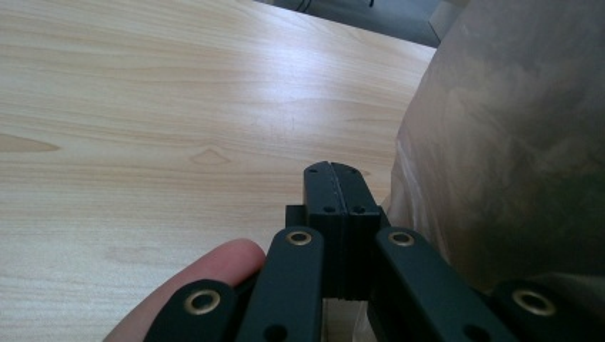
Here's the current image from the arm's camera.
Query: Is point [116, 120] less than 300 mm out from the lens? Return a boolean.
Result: true
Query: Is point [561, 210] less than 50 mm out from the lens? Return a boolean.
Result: false
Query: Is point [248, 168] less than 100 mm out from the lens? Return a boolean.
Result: false
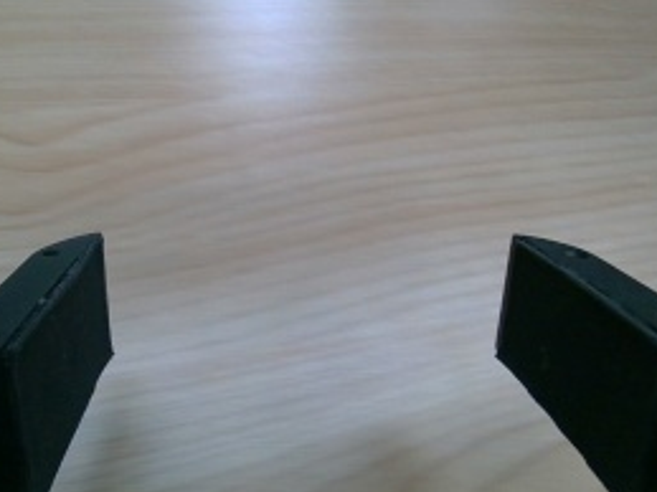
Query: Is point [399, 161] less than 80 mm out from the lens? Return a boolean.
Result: false
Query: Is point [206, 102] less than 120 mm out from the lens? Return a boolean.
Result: false
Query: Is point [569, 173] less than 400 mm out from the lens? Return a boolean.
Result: true
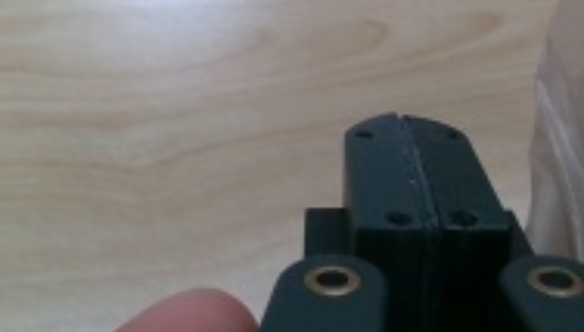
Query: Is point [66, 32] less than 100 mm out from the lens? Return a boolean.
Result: false
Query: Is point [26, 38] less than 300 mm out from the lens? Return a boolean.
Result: true
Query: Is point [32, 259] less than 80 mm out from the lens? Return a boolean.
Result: false
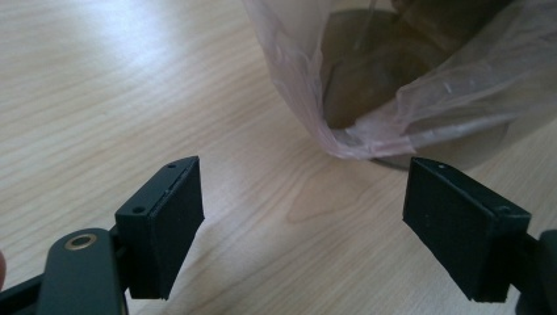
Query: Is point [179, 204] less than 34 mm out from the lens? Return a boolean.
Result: false
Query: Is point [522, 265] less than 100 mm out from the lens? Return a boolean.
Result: true
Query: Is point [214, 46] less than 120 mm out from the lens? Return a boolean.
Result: false
